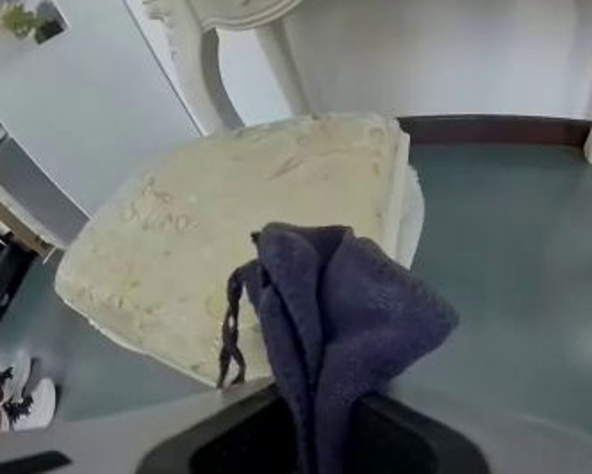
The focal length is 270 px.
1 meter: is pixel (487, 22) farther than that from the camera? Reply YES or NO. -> NO.
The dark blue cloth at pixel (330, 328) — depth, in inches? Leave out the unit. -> 3.6
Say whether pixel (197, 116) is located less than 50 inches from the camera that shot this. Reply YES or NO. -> YES.
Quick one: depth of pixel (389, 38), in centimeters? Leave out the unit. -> 62.7
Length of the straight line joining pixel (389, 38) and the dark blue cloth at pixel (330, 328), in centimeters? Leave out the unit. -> 83.7
